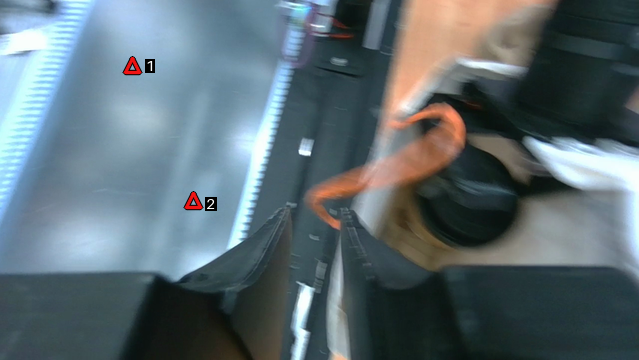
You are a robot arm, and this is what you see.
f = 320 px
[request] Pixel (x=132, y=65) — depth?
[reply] Measured from the camera, pixel (x=132, y=65) is 50.5 centimetres away.
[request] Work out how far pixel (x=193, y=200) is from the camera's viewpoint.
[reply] The picture puts pixel (x=193, y=200) at a depth of 45.9 centimetres.
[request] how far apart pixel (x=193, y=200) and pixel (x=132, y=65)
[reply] Between pixel (x=193, y=200) and pixel (x=132, y=65), the distance is 24.3 centimetres.
